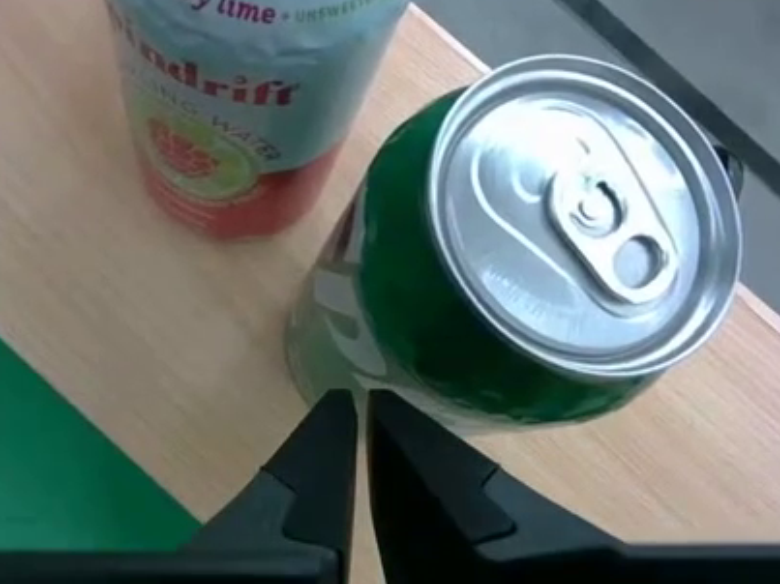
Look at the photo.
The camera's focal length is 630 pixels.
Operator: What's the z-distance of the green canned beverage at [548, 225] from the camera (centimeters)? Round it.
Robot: I'd estimate 10 cm.
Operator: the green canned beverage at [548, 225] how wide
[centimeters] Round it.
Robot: Best guess: 7 cm.
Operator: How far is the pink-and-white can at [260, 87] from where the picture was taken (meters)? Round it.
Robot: The depth is 0.12 m.
